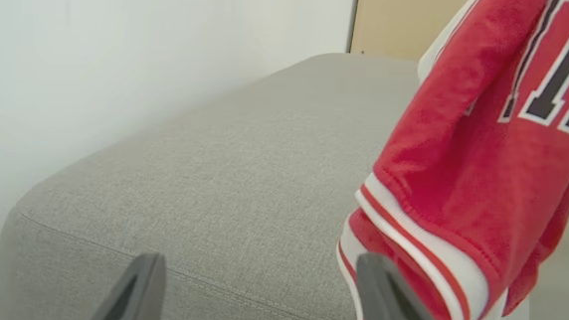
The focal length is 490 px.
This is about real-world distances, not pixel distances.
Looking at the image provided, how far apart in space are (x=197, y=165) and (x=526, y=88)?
0.422 meters

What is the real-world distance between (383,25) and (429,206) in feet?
5.909

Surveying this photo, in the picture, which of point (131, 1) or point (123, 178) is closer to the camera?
point (123, 178)

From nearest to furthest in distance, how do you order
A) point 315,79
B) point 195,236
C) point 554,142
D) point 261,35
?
1. point 554,142
2. point 195,236
3. point 315,79
4. point 261,35

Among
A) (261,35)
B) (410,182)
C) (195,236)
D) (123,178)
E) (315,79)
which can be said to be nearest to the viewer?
(410,182)

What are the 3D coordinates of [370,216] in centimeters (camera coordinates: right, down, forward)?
(3.8, 2.5, 21.3)

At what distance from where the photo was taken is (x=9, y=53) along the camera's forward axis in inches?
26.75

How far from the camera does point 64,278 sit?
465 millimetres

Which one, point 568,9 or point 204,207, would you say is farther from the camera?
point 204,207

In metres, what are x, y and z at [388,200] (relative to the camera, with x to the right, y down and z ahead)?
(0.045, 0.018, 0.209)

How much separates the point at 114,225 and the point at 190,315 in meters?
0.126

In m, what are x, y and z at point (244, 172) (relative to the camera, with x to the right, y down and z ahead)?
(-0.046, 0.015, 0.550)

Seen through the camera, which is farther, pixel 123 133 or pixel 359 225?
pixel 123 133

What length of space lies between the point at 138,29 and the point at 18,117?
0.934 feet

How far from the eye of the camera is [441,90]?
8.23 inches

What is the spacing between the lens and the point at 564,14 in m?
0.190

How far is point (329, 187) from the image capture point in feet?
1.747

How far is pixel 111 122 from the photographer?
2.910 ft

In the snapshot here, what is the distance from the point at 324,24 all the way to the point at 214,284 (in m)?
1.415

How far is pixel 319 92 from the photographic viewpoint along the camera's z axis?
0.867m

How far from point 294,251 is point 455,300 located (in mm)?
261

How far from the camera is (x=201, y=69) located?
3.641 feet

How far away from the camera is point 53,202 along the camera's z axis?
0.508 metres
